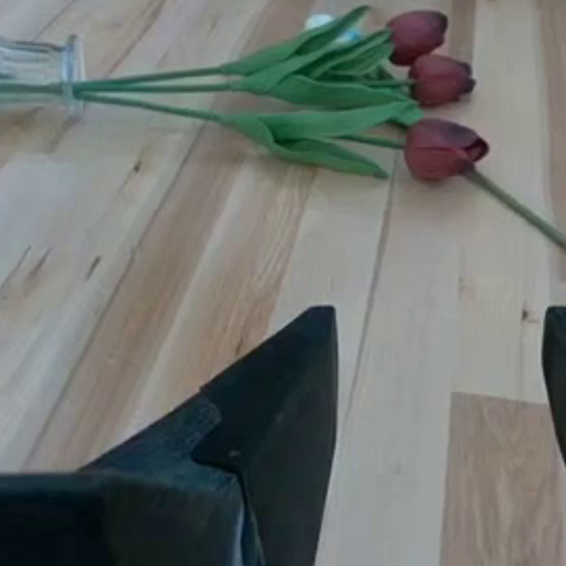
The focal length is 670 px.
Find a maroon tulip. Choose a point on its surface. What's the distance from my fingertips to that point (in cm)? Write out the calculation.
Where the fingertips would meet: pixel (442, 341), depth ≈ 11.0 cm
Maroon tulip: pixel (444, 146), depth ≈ 38.5 cm
Ahead = object depth − fingertip depth = 38.5 − 11.0 = 27.5 cm
Right of the fingertips ≈ 2.7 cm
Down from the fingertips ≈ -6.3 cm
Straight-line distance = √(ahead² + right² + down²) = √(27.5² + 2.7² + (-6.3)²) = 28.3 cm
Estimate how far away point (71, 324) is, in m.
0.309
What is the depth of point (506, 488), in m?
0.269
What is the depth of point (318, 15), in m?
0.533
